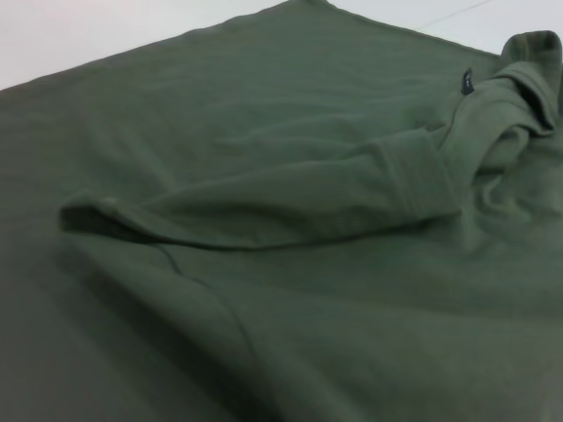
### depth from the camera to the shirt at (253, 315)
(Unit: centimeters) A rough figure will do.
27 cm.

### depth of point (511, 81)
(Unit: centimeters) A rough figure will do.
44 cm.

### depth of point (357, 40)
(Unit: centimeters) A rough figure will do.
56 cm.

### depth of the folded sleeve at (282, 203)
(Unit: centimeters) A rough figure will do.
33 cm.

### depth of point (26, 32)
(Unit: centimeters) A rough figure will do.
54 cm.

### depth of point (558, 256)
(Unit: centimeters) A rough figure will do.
32 cm.

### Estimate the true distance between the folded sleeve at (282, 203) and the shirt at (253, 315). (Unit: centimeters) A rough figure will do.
8 cm.

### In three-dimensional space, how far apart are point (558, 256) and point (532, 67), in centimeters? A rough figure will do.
20 cm.

